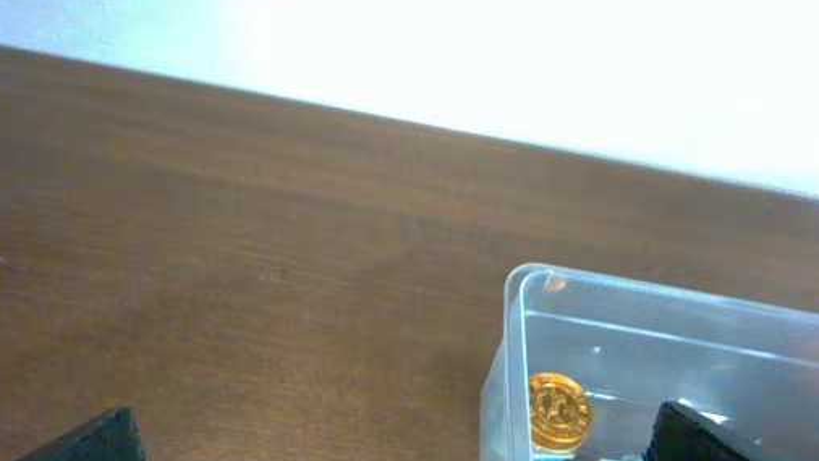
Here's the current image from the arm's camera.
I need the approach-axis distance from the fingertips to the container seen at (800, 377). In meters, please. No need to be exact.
About 0.17 meters.
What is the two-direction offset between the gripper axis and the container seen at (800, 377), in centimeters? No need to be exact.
Right 23 centimeters, then down 13 centimeters.
